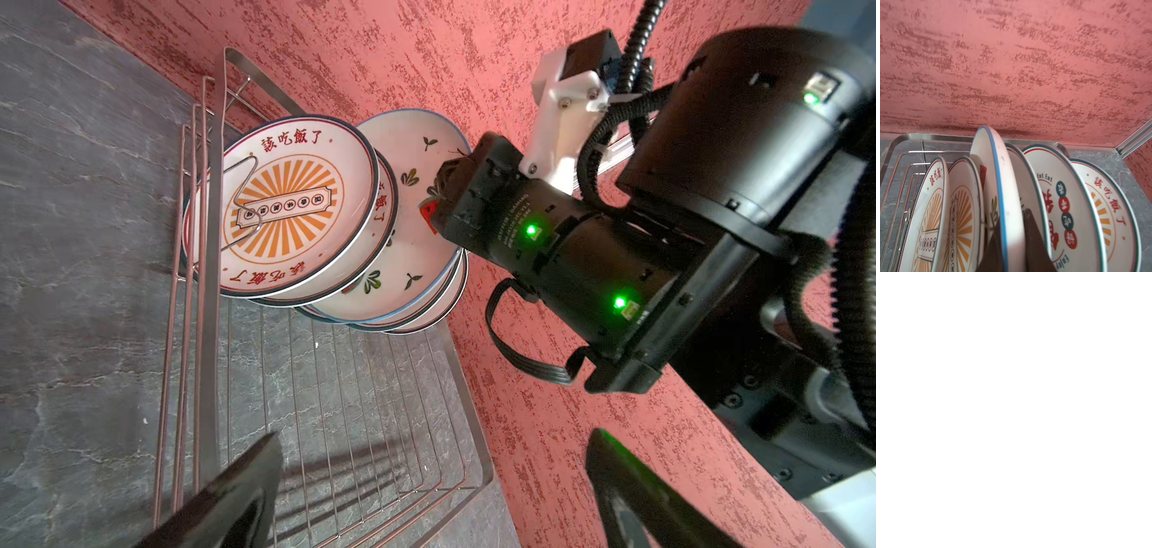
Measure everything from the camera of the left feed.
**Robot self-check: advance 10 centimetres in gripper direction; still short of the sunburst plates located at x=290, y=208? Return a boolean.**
True

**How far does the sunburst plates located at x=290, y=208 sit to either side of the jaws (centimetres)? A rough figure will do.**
13 centimetres left

